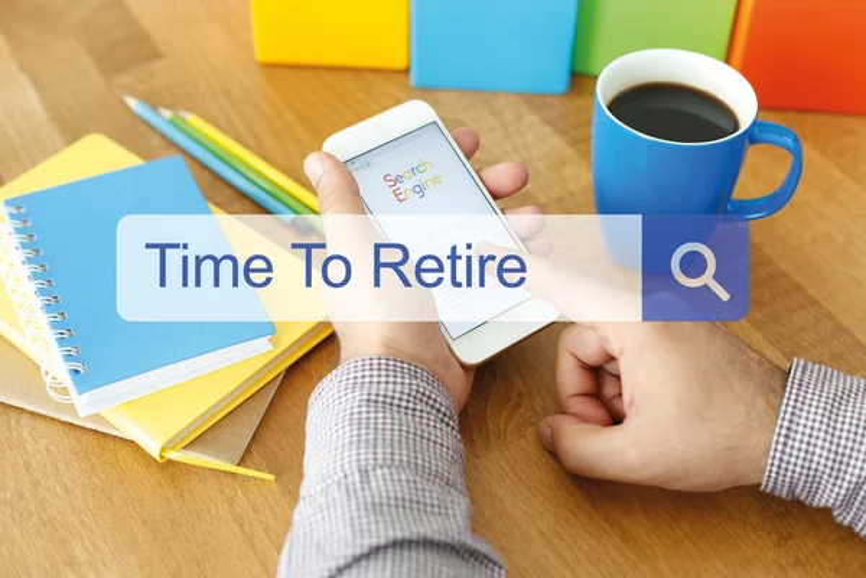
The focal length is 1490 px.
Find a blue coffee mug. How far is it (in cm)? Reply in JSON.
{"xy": [681, 164], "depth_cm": 74.7}
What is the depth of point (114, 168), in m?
0.843
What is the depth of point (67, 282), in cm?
77.0
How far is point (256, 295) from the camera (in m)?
0.778
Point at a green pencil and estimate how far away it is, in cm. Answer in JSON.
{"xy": [237, 164], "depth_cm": 85.5}
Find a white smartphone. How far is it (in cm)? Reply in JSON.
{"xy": [439, 195], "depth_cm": 79.4}
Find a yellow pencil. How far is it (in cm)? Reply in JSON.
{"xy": [251, 159], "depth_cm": 85.6}
